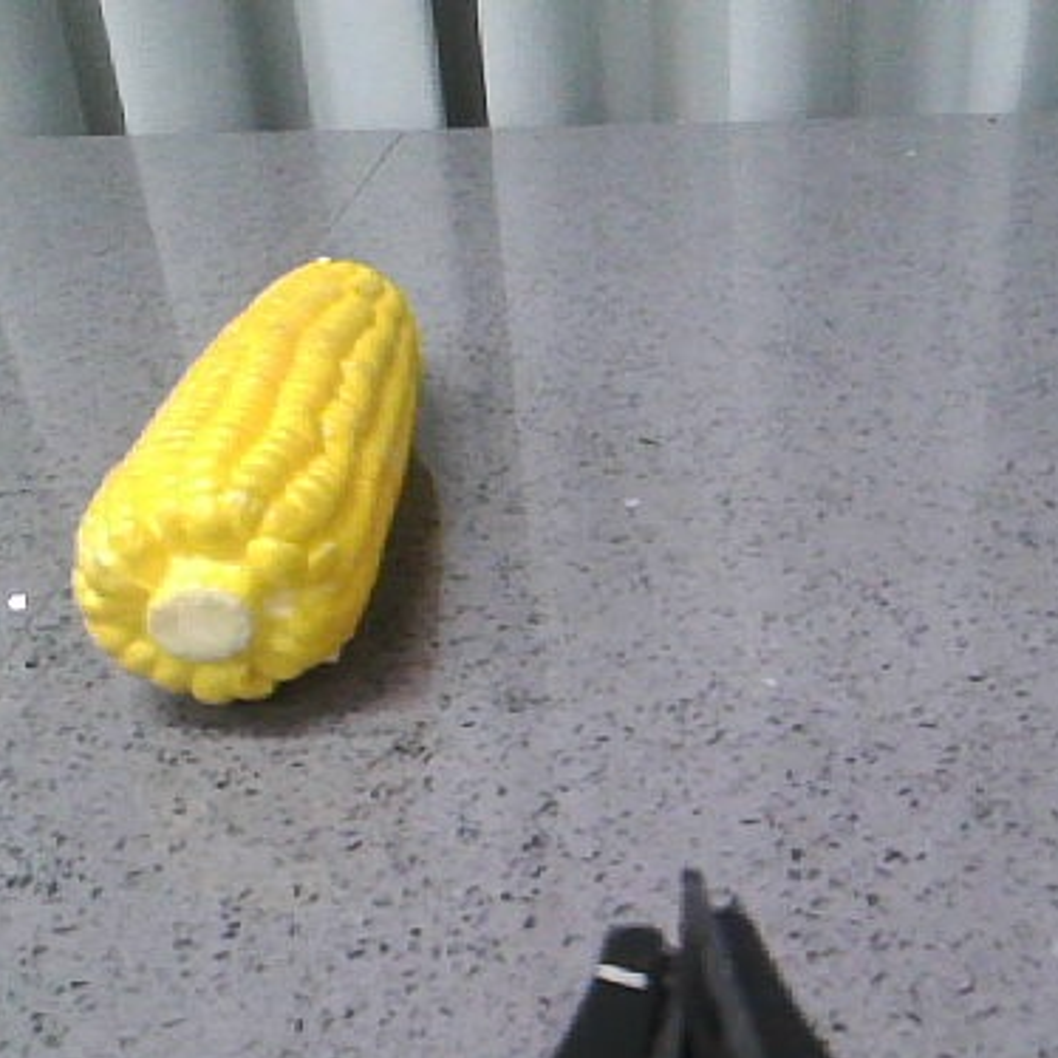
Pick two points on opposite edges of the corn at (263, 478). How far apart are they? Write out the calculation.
True span ≈ 5.4 cm
Endpoints: (162, 401), (380, 569)
Span in pixels = √((380 - 162)² + (569 - 401)²) = 275 px
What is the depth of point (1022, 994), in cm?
19.3
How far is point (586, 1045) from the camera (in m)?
0.092
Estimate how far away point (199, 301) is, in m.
0.454
